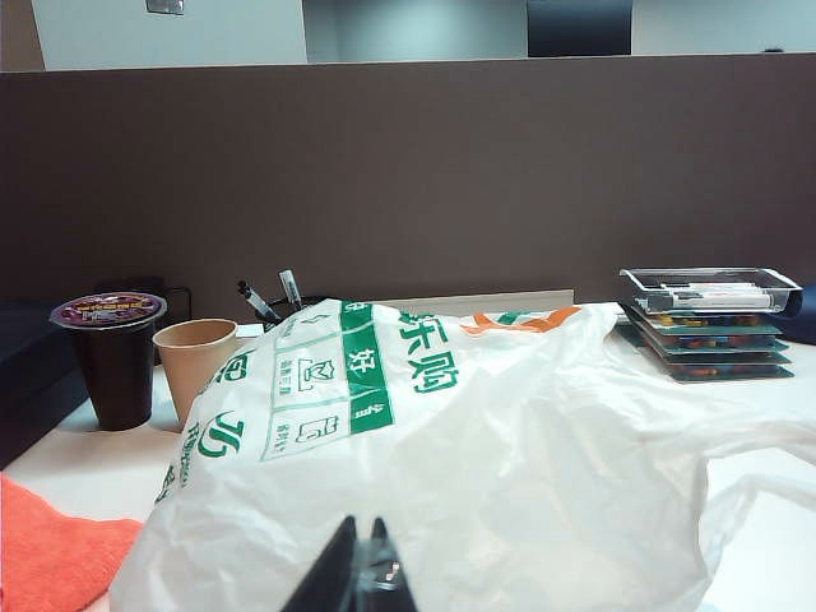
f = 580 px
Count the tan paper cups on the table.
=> One
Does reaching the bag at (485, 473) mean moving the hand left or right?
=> Right
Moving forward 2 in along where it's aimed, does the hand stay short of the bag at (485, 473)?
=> Yep
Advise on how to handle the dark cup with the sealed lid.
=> Grip it gently around the sides and keep it upright so the lid isn't punctured and nothing spills.
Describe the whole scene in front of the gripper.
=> A large white plastic bag with green and orange printing lies across a white table in front of a dark partition. A dark sealed cup and a tan paper cup stand to its left, with a red-orange cloth nearer the camera. On the right is a stack of clear and green-tinted cases, the top one holding markers.
